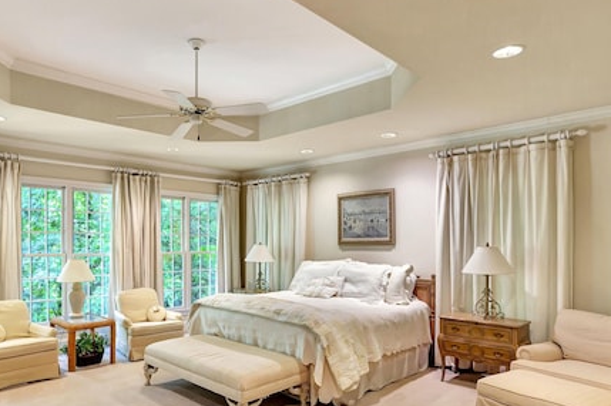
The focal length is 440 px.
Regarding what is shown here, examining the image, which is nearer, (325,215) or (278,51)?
(278,51)

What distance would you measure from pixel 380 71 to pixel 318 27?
1.04 meters

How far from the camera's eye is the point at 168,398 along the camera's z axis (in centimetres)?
374

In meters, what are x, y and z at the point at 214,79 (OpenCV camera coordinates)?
(-0.87, -1.16, 4.19)

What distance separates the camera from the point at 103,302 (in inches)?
221

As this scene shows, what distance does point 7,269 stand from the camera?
4565 mm

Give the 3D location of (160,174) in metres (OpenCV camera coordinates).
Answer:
(-2.11, -0.41, 6.25)

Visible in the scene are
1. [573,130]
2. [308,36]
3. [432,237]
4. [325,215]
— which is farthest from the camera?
[325,215]

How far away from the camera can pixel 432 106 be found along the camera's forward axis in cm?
408

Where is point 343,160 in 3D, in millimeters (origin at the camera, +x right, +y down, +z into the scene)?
(491, -568, 6248)

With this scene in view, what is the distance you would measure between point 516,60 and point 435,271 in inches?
107

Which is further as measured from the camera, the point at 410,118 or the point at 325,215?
the point at 325,215

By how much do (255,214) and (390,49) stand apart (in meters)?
4.65

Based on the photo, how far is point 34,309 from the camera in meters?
4.98

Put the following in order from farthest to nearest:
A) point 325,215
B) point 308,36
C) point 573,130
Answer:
1. point 325,215
2. point 573,130
3. point 308,36

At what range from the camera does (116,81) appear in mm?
4177

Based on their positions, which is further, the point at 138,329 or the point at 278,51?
the point at 138,329

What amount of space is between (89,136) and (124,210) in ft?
4.15

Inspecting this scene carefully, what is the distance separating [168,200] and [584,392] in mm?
5402

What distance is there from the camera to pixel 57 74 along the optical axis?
388 centimetres

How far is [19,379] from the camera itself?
3839mm

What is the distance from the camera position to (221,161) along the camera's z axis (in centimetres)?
653

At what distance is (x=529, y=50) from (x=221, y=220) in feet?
16.7
